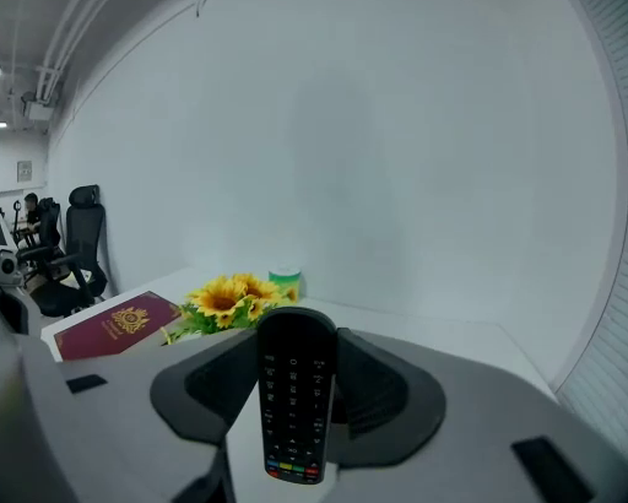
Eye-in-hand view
distance from camera to the remote control near column 298, row 407? Roughly is fine.
Answer: 95 millimetres.
From where this photo was taken, how far away is the spot at pixel column 450, row 347? Roughly is fine.
Answer: 398 millimetres.
Could you estimate how far the spot at pixel column 291, row 120 is from the camera? Roughly is fine.
Answer: 469 millimetres.
How far does the spot at pixel column 232, row 90 lie from the point of view of this shot? Roughly is fine.
Answer: 475 millimetres.
how far away is the spot at pixel column 386, row 326 from the camera in this shot
Roughly is fine.
Answer: 482 millimetres.
